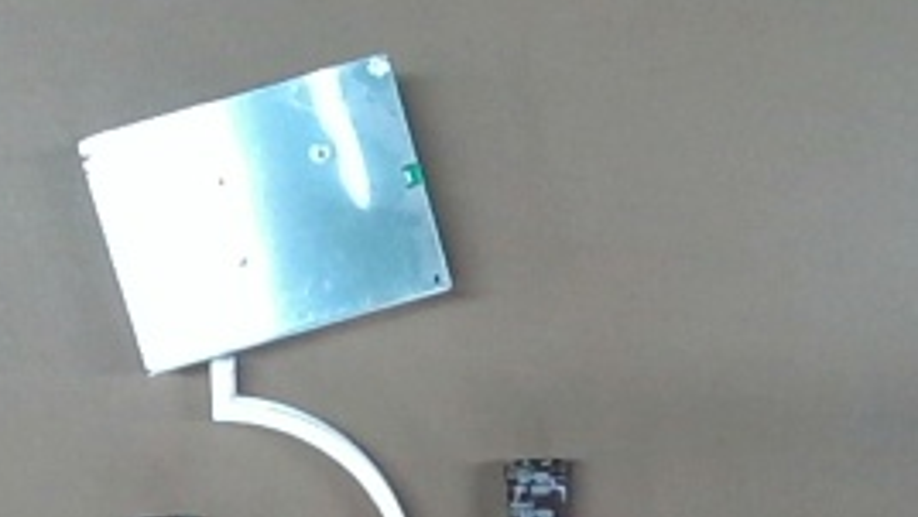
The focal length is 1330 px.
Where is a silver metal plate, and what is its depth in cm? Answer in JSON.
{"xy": [265, 210], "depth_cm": 53.6}
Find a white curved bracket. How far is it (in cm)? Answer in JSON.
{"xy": [241, 412], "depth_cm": 56.2}
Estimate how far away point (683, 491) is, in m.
0.595
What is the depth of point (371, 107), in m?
0.533
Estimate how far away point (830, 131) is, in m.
0.578
